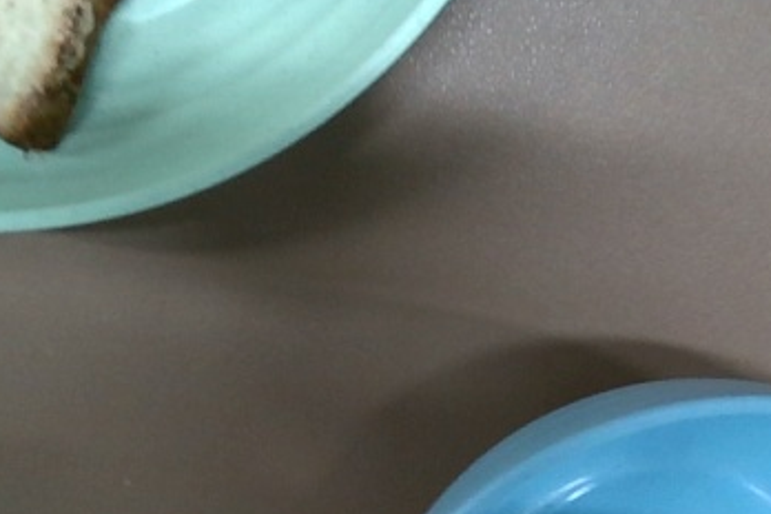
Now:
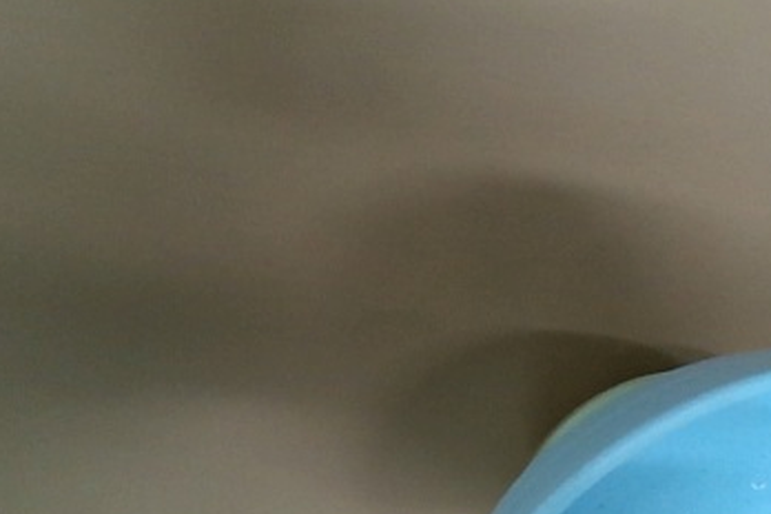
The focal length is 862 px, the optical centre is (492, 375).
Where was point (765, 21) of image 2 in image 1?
out of view
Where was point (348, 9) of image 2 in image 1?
out of view
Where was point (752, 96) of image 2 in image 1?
out of view
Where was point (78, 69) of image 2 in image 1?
out of view
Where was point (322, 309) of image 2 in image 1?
out of view
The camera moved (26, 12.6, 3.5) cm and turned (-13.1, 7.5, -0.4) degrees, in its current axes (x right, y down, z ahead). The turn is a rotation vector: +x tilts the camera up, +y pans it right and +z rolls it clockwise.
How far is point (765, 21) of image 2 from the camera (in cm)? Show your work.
Same point in image 1: out of view, so can't triangulate
Estimated depth ≈ 28.6 cm
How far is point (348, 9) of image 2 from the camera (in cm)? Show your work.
Same point in image 1: out of view, so can't triangulate
Estimated depth ≈ 25.6 cm
